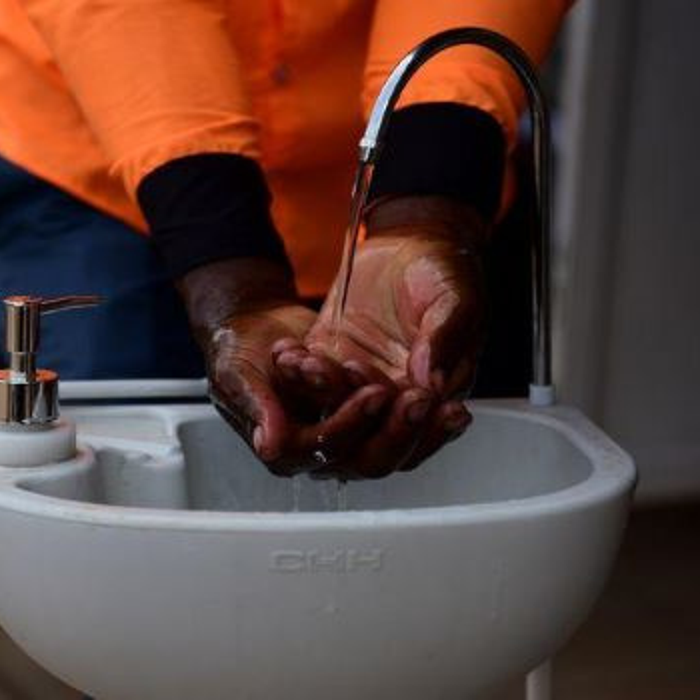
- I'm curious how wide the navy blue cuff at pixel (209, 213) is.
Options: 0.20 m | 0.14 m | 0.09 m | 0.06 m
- 0.09 m
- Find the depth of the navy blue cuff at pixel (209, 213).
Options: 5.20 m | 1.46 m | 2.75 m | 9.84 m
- 1.46 m
